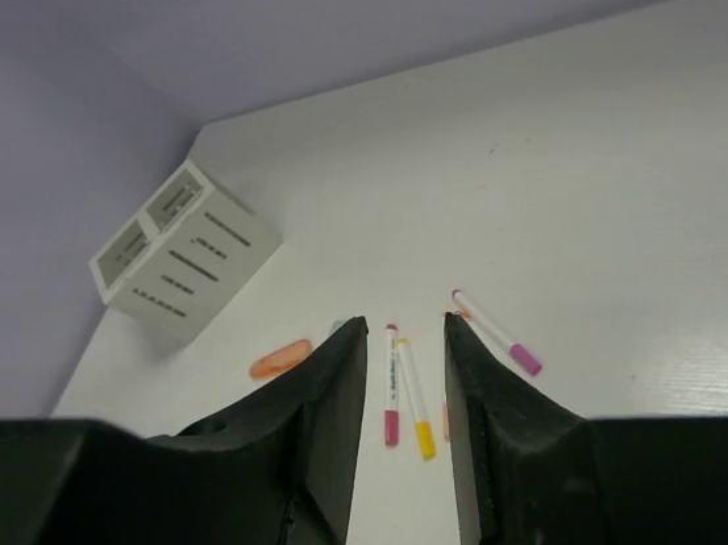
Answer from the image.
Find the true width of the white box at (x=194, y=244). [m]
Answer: 0.192 m
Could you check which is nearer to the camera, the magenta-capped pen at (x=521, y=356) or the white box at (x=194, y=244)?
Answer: The magenta-capped pen
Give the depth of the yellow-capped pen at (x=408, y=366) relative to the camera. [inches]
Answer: 20.3 in
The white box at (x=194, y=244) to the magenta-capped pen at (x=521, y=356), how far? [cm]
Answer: 42.3 cm
